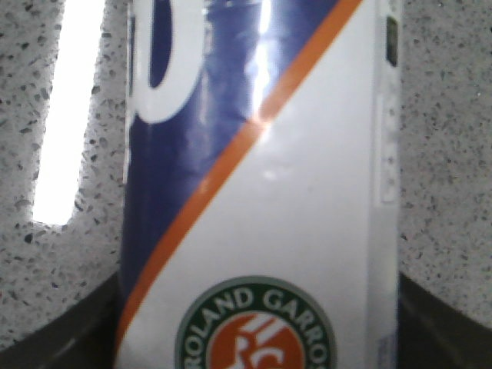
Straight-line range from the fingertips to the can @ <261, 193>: 6.3 cm.
